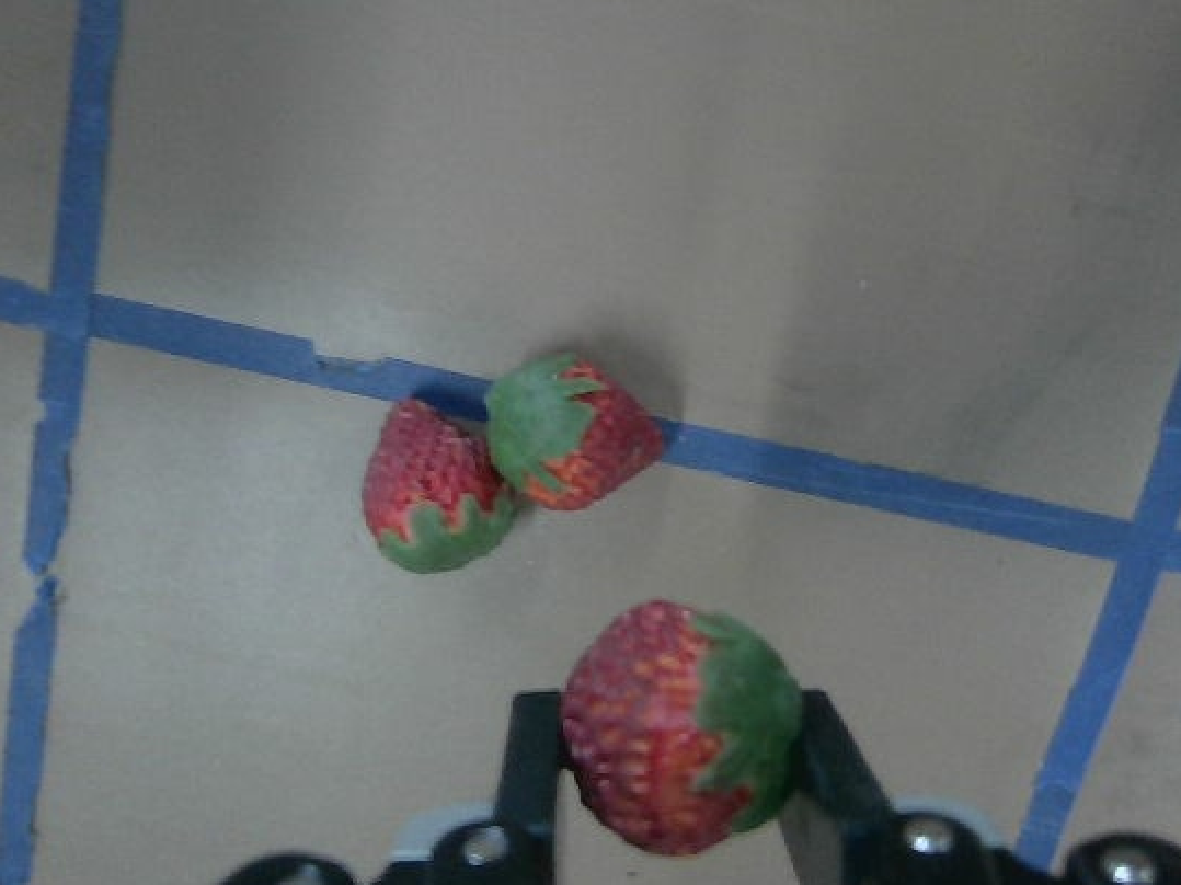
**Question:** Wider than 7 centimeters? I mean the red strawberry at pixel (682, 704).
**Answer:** no

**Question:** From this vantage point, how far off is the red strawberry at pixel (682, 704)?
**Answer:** 13.0 centimeters

